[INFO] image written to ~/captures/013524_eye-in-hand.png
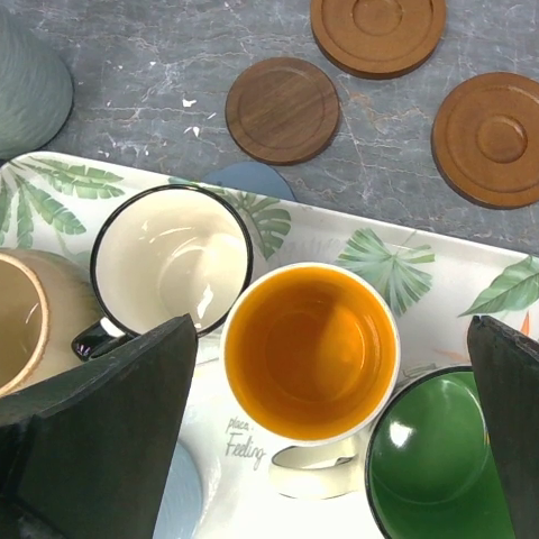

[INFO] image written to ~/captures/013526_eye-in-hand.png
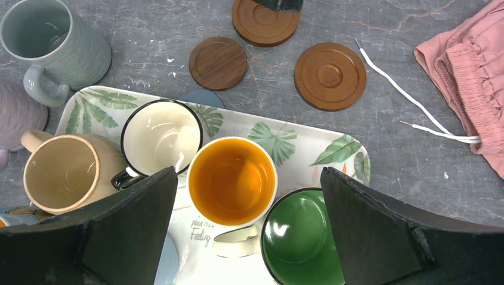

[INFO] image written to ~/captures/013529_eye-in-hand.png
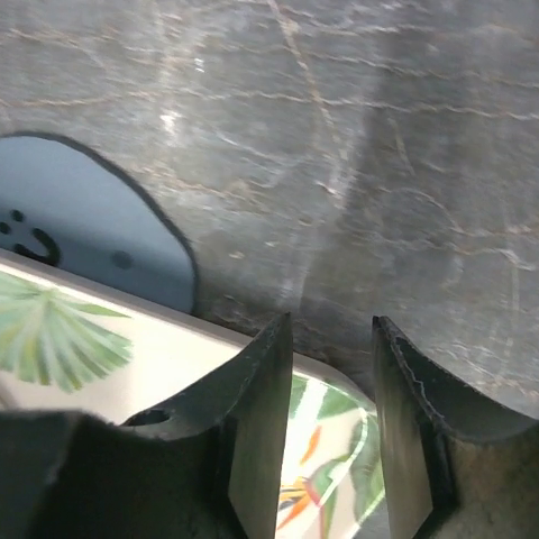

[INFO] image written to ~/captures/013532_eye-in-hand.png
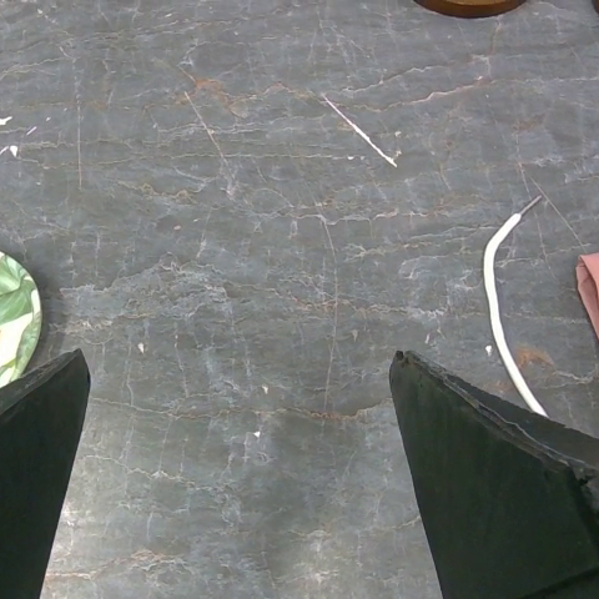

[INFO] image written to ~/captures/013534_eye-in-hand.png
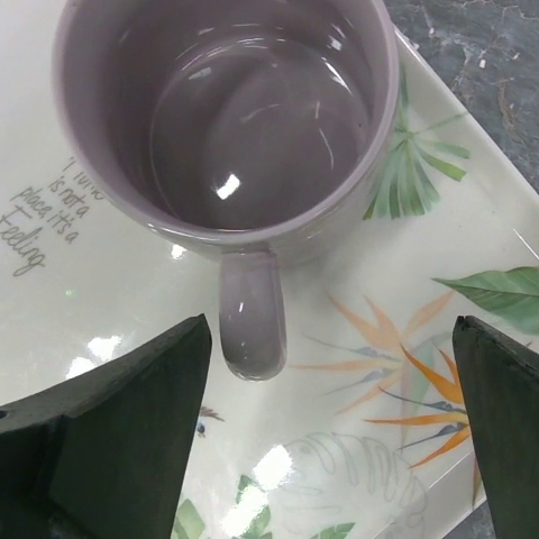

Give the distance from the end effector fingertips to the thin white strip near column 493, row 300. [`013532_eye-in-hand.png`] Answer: About 205 mm.
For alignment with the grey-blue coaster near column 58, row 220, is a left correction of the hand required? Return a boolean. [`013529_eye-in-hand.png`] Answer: True
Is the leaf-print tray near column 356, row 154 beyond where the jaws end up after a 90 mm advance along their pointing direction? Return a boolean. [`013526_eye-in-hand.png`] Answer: True
